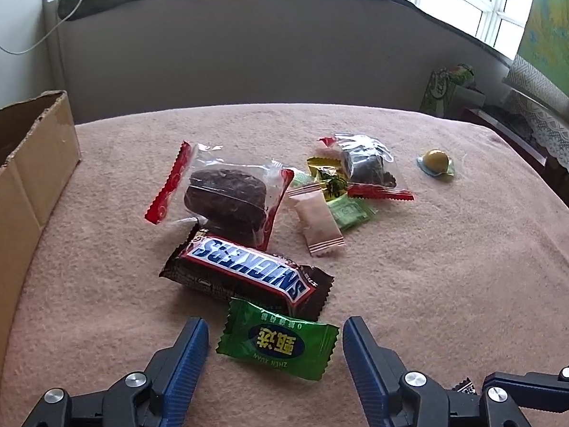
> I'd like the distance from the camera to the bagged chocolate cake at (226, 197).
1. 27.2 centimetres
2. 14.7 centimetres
2
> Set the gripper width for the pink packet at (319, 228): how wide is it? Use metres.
0.021 metres
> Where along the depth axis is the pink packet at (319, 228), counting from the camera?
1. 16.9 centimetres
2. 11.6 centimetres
1
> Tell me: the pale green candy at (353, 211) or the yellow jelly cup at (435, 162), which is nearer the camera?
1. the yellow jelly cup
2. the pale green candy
2
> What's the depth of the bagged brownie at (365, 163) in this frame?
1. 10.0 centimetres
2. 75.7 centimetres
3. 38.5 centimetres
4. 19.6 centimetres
4
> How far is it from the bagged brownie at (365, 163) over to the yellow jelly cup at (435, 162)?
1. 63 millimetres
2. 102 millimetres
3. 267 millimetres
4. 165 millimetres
2
